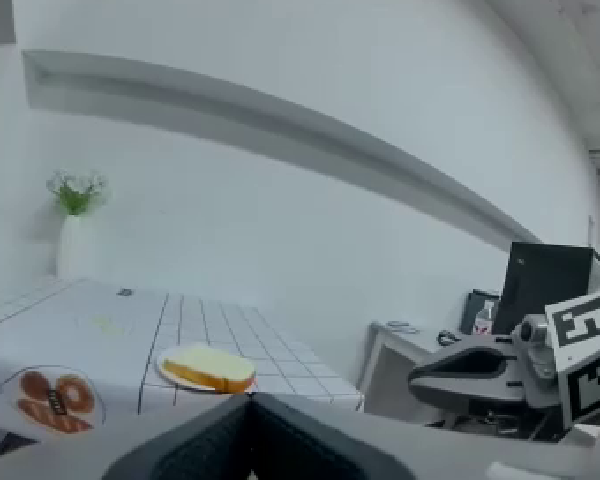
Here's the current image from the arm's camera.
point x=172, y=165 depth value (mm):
854
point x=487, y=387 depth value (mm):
190
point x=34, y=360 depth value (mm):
247
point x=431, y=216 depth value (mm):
1325
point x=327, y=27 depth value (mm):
916
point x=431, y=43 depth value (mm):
1164
